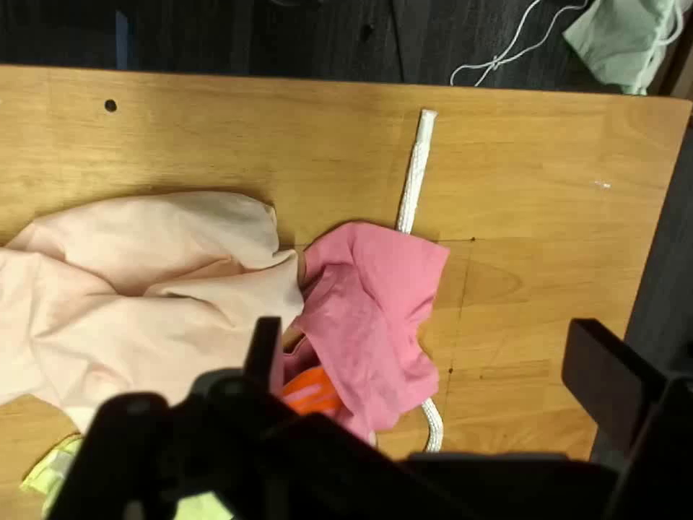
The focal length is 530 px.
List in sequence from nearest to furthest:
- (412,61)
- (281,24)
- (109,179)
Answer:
(109,179), (281,24), (412,61)

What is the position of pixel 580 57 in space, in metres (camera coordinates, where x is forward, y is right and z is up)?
(1.530, 0.660, 0.573)

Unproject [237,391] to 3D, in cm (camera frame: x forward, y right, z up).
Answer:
(11.2, -2.3, -2.8)

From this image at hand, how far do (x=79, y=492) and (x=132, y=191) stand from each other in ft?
1.22

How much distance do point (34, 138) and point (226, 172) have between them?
14.3 cm

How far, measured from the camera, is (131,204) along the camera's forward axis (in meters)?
0.40

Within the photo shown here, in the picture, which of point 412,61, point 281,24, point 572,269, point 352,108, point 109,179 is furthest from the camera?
point 412,61

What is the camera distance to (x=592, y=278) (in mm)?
599

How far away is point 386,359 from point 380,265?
0.09 m

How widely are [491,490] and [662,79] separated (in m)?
2.00

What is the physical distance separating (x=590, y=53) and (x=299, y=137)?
1.42 m

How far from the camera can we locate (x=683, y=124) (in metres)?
0.55

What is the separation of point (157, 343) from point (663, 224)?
6.810 ft

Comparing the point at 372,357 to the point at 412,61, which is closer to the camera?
the point at 372,357

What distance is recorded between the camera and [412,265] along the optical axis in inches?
19.35

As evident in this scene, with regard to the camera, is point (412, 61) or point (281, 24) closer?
point (281, 24)

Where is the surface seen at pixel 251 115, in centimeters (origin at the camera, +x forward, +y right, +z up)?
(42.5, -7.7, 11.6)

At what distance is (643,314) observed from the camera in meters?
2.13

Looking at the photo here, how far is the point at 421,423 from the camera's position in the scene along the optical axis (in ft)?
1.96

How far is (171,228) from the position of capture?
1.314 feet

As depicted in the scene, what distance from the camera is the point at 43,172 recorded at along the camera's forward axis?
1.300 ft

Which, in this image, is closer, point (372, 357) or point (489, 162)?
point (372, 357)

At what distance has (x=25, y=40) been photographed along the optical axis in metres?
1.09
